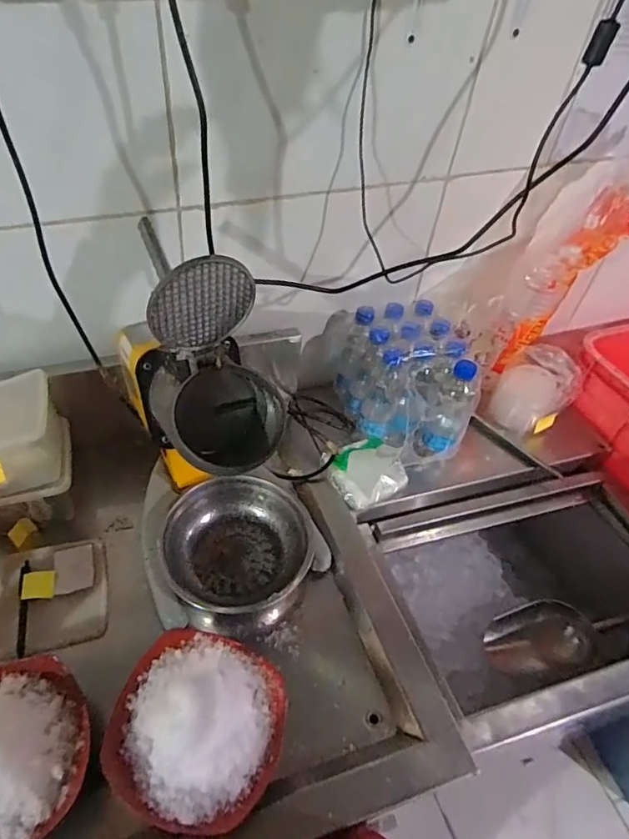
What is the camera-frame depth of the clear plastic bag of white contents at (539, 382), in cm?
85.1
